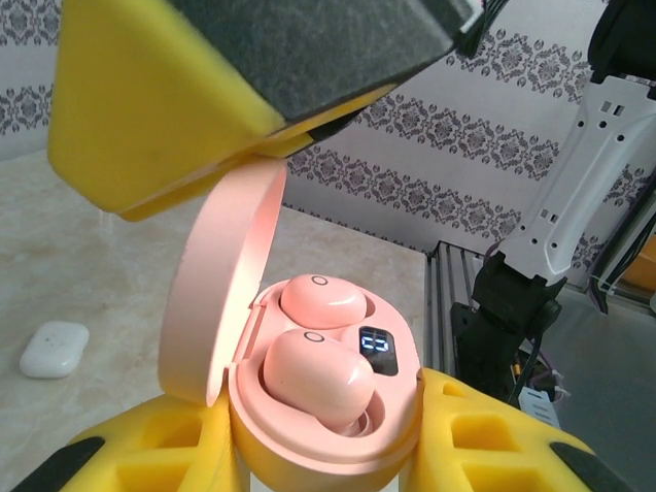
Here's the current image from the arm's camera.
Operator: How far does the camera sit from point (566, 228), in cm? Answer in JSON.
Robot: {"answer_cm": 38.9}
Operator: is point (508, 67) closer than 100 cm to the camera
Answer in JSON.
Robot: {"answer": true}
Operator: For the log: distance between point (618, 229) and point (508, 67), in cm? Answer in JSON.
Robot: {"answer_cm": 33.6}
